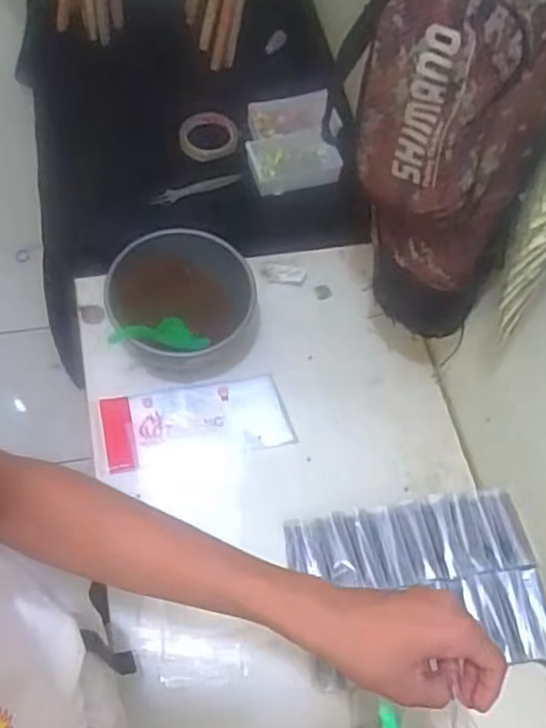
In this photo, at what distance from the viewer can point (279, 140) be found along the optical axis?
111.5 centimetres

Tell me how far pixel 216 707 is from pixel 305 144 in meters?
0.861

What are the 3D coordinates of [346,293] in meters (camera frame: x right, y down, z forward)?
(0.106, -0.103, 1.006)

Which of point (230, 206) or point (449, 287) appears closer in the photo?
point (449, 287)

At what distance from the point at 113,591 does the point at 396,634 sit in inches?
16.70

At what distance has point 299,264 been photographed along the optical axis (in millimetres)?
1001

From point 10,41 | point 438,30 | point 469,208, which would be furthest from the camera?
point 10,41

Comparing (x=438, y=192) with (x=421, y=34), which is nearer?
(x=421, y=34)

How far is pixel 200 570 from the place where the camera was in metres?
0.432

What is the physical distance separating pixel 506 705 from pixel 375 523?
23.3 centimetres

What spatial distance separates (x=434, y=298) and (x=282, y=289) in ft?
0.838

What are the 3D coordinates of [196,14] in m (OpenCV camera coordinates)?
(-0.147, -0.634, 1.232)

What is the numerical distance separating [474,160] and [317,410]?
0.384m

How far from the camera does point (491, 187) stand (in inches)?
26.22

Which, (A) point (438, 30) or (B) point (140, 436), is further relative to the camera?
(B) point (140, 436)

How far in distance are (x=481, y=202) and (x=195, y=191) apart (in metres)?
0.519

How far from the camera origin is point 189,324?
0.930 metres

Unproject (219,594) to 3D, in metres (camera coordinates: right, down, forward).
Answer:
(-0.038, 0.160, 0.430)

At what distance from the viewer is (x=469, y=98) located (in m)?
0.616

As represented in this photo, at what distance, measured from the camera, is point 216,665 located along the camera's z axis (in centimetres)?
71.2

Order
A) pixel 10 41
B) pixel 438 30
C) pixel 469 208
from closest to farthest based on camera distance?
pixel 438 30 → pixel 469 208 → pixel 10 41

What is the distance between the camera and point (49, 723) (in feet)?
1.253

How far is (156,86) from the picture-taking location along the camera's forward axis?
4.356 ft
